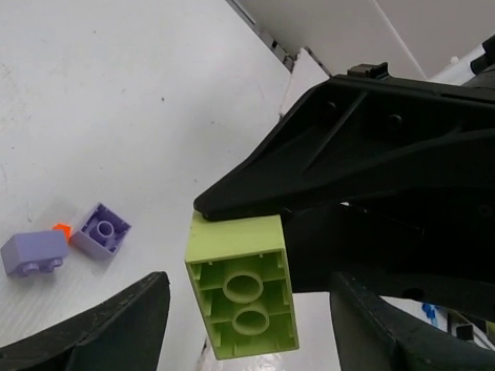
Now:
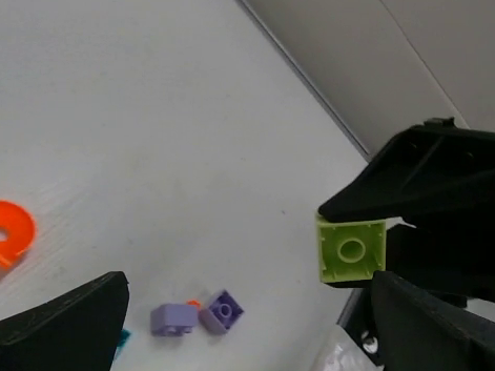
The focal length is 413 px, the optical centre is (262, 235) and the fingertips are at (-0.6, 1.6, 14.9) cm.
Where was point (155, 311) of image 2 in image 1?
[5, 247]
